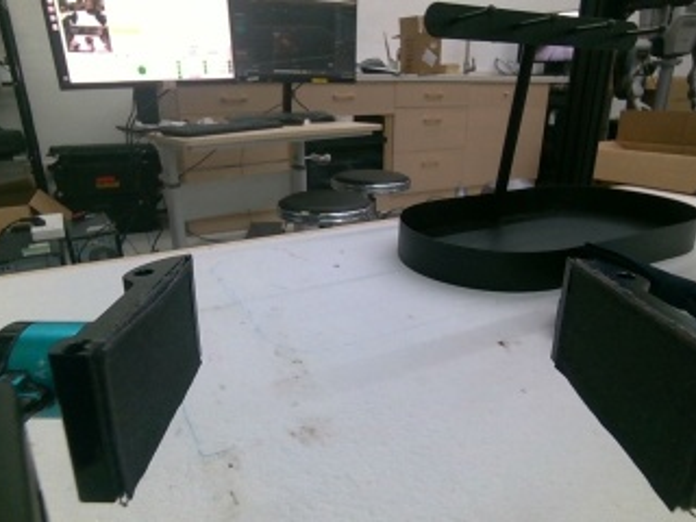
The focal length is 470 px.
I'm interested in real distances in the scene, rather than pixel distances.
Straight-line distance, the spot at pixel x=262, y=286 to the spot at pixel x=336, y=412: 17.1 cm.
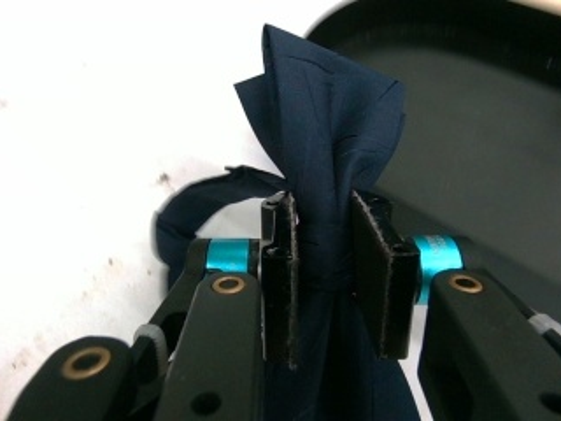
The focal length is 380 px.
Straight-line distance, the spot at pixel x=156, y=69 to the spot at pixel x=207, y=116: 5.6 cm.
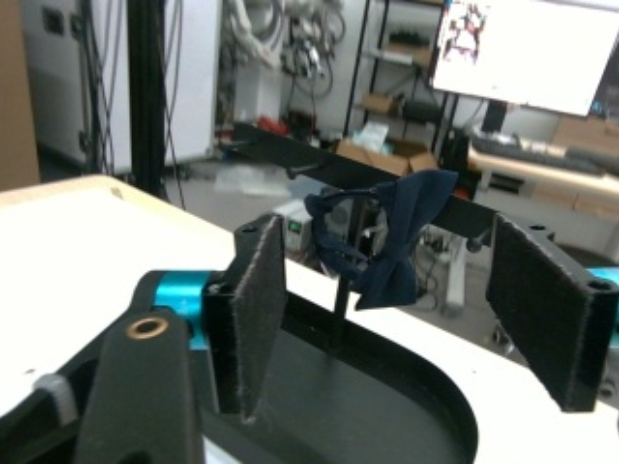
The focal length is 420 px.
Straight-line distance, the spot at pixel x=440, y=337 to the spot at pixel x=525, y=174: 104.7 cm.
